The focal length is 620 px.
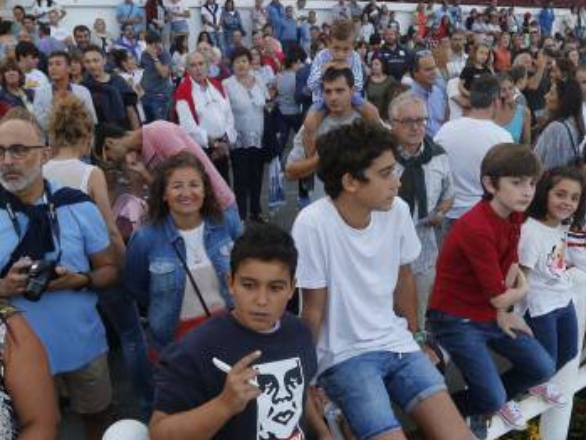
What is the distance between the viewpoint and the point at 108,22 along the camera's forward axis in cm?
1387

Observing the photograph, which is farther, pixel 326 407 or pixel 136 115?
pixel 136 115

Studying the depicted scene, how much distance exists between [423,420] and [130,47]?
947 centimetres

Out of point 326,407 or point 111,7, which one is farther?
point 111,7

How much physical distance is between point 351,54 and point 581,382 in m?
4.08

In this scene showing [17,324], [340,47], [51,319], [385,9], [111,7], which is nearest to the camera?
[17,324]

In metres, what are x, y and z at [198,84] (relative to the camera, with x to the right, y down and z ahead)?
(-0.92, -1.34, 6.26)

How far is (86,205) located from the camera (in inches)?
121

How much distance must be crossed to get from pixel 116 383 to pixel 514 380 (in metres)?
2.85

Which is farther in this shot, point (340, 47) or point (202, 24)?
point (202, 24)

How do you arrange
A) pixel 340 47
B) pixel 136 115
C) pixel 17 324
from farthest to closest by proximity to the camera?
1. pixel 136 115
2. pixel 340 47
3. pixel 17 324

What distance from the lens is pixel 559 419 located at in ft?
11.3

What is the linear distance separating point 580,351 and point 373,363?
142cm

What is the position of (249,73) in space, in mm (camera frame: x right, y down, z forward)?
(-474, -1638, 7010)

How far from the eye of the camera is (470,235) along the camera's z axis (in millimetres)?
3058

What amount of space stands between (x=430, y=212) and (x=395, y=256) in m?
1.33

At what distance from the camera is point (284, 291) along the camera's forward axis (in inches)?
80.0

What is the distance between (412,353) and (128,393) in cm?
249

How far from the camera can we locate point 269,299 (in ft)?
6.51

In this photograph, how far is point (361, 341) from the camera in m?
2.74

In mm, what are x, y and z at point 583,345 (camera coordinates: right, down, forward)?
(1775, 766, 3642)

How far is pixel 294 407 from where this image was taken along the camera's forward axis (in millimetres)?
2067

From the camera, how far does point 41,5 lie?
12.7 m
